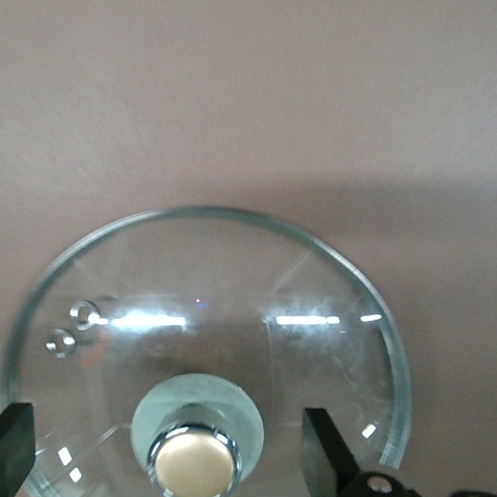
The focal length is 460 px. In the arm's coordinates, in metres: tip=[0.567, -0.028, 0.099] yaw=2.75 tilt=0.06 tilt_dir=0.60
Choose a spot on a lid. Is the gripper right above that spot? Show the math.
Lid: at (174, 346)
Going straight down, the gripper lands at: (186, 341)
Offset right in the picture ≈ -0.007 m
Offset up in the picture ≈ -0.003 m
Picture right, in the arm's axes = (cos(yaw), sin(yaw)) = (cos(2.75), sin(2.75)) = (-0.924, 0.382)
Picture up, in the arm's axes = (-sin(yaw), cos(yaw)) = (-0.382, -0.924)
Move = offset right × picture right + offset up × picture up = -0.007 × (-0.924, 0.382) + (-0.003) × (-0.382, -0.924) = (0.008, 0.000) m
Goal = tip + move = (0.567, -0.028) + (0.008, 0.000) = (0.575, -0.028) m
Length of the move = √(0.008² + 0.000²) = 0.008 m
Lined up (within 0.02 m)? 0.008 < 0.02, so yes
